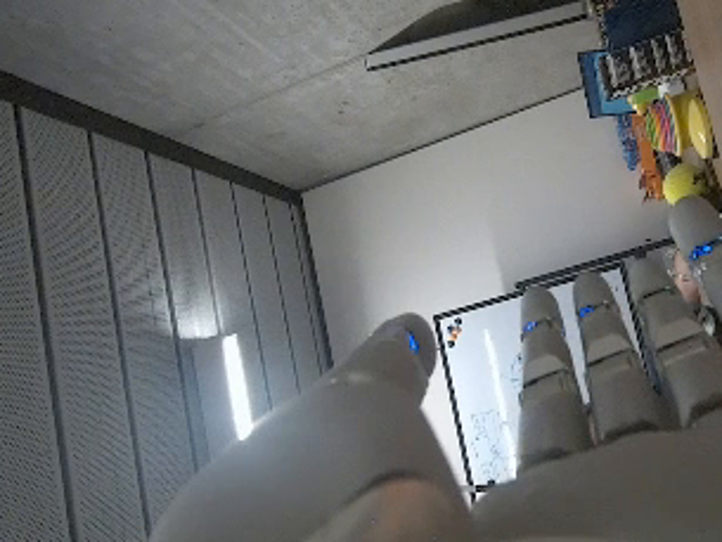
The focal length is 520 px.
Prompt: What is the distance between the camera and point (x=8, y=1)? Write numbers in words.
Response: One hundred forty-four centimetres

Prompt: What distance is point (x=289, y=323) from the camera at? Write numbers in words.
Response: Two hundred thirty-seven centimetres

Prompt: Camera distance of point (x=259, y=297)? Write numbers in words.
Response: Two hundred twenty-five centimetres

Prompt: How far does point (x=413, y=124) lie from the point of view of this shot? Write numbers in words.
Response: Two hundred twenty-three centimetres

